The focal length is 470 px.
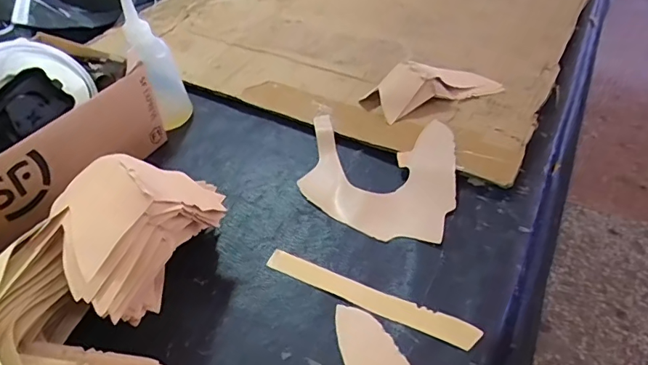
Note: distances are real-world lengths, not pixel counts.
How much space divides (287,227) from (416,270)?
12.5cm

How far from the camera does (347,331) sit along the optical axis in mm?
362

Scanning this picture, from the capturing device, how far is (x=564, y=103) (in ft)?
1.79

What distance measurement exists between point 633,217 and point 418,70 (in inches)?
49.03

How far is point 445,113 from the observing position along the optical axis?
52.3 cm

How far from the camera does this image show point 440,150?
48.5 cm

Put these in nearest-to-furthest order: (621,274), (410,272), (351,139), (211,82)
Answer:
(410,272) → (351,139) → (211,82) → (621,274)

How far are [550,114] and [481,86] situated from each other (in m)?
0.08

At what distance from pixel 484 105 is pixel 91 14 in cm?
63.4

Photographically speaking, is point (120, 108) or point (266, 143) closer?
point (120, 108)

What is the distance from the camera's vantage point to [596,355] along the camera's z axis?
1.12 metres

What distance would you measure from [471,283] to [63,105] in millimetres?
391

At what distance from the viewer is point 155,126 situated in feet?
1.67

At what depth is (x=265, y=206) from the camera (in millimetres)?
461

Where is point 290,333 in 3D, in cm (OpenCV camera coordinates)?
(-2.6, 11.7, 36.3)

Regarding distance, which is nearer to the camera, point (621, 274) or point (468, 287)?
point (468, 287)

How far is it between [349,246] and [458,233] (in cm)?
10.0

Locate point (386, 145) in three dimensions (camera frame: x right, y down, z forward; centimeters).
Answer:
(6.7, -3.9, 49.7)

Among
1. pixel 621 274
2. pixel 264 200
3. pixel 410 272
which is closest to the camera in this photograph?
pixel 410 272

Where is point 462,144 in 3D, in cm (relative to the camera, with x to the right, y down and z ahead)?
(14.3, -3.9, 48.5)

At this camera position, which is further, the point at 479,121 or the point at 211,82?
the point at 211,82

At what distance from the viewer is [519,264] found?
0.40 meters

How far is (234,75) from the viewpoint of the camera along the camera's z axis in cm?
61.2
